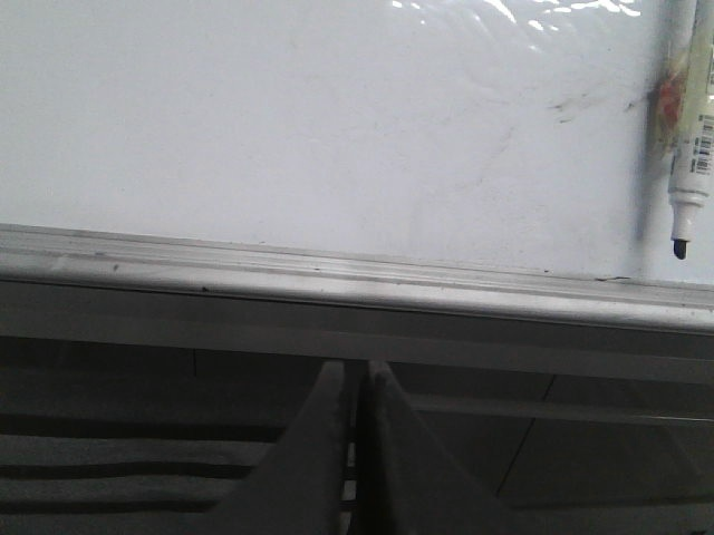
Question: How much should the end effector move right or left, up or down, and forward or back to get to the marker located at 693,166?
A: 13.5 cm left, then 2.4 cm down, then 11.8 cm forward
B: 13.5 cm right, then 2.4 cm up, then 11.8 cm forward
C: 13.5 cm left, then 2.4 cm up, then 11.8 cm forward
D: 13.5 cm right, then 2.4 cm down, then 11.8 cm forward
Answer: B

